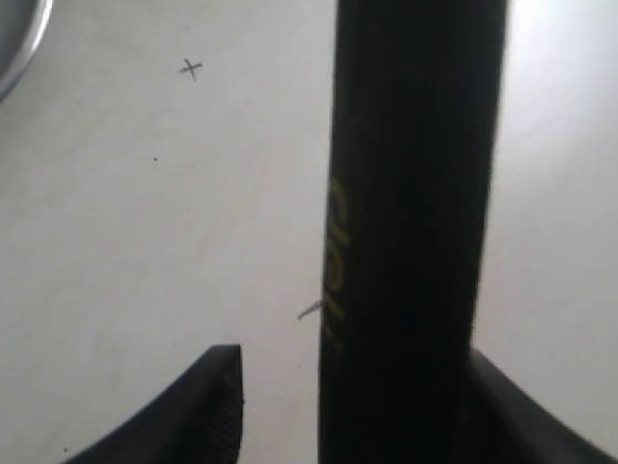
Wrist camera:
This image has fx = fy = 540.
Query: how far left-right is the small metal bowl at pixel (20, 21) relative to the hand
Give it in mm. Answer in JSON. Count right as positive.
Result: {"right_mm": -109}
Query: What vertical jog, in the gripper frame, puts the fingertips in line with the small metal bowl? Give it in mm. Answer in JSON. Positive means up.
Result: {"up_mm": 76}
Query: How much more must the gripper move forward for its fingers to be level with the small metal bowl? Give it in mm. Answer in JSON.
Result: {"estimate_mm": 96}
